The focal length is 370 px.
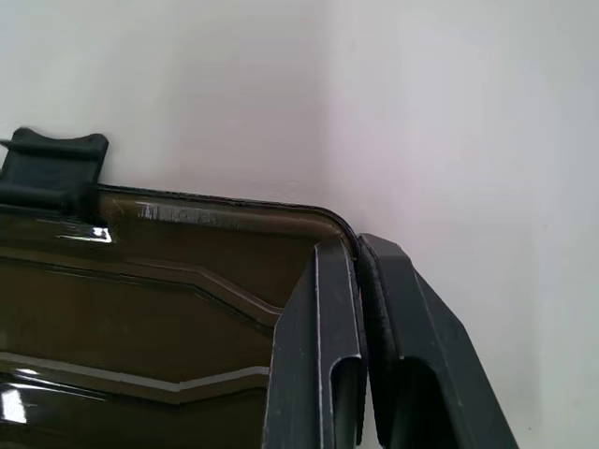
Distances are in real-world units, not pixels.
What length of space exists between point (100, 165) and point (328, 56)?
8.1 cm

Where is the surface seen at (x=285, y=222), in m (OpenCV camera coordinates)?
(-0.002, 0.000, 0.098)

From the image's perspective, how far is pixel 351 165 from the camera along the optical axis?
4.38 inches

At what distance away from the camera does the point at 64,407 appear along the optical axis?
0.11 meters

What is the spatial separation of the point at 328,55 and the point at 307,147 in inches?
1.21

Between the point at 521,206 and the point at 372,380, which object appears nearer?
the point at 372,380

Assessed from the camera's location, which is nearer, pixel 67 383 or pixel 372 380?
pixel 372 380

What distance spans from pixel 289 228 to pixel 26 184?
8.2cm

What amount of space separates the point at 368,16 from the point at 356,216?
65 millimetres

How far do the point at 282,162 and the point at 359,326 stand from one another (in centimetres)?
6.4

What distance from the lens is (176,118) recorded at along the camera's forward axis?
119mm

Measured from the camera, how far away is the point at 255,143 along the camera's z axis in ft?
0.38

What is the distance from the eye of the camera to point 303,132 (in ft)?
0.37

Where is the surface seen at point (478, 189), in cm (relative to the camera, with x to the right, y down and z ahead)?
(5.4, -1.0, 10.8)

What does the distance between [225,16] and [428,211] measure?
0.09 metres

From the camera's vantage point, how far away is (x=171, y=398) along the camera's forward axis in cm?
10.1

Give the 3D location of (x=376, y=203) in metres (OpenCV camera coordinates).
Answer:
(0.024, -0.006, 0.109)

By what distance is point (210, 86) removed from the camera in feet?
0.39

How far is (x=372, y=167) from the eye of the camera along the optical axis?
0.11 metres

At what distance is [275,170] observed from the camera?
0.370ft

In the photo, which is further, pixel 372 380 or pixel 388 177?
pixel 388 177
